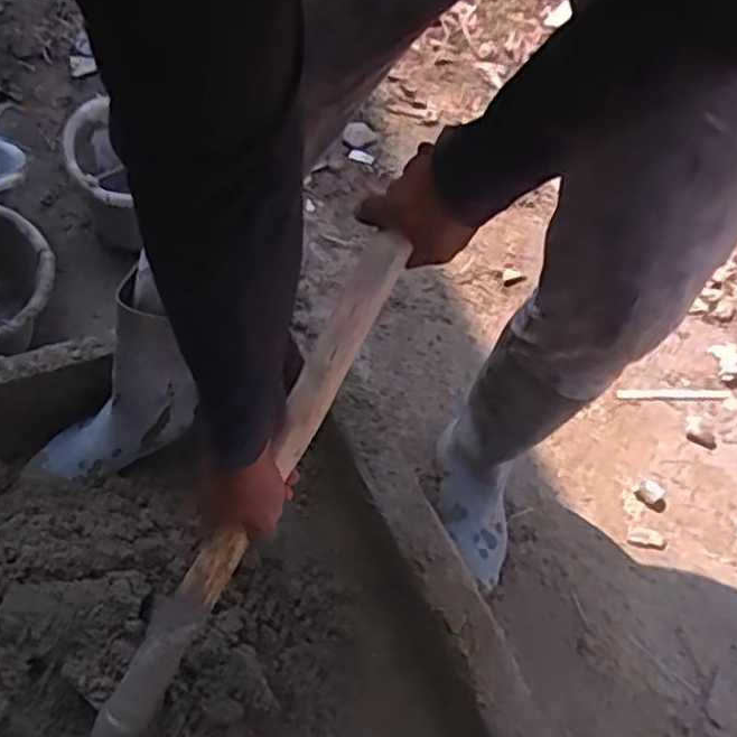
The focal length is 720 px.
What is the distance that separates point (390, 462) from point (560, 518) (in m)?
0.311

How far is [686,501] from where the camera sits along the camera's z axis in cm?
120.2

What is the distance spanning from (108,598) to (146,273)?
0.380m

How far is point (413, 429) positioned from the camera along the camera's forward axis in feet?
3.804

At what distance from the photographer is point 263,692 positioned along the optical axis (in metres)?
0.754

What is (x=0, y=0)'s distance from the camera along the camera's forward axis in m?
1.569

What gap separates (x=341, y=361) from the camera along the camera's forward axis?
0.626m

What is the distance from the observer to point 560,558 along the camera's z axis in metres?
1.078

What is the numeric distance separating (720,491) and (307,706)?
2.506 ft

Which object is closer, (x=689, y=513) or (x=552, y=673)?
(x=552, y=673)

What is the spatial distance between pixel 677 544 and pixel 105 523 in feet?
2.813

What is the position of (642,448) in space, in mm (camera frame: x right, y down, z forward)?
(429, 141, 1247)

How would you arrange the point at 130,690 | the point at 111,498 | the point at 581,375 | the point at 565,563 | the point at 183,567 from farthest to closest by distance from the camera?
the point at 565,563
the point at 111,498
the point at 183,567
the point at 581,375
the point at 130,690

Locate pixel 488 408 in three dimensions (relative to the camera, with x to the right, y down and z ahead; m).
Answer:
(0.139, 0.055, 0.910)

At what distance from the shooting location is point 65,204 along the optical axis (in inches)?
50.10

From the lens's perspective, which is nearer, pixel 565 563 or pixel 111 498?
pixel 111 498

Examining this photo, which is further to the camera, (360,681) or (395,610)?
(395,610)

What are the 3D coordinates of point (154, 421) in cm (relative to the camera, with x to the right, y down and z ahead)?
(-29.0, 7.3, 93.2)

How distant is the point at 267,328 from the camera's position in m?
0.498

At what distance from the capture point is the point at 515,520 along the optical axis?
1.099 meters

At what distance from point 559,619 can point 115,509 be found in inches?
25.04

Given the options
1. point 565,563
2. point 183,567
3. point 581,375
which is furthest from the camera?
point 565,563

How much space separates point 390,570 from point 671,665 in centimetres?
40.6
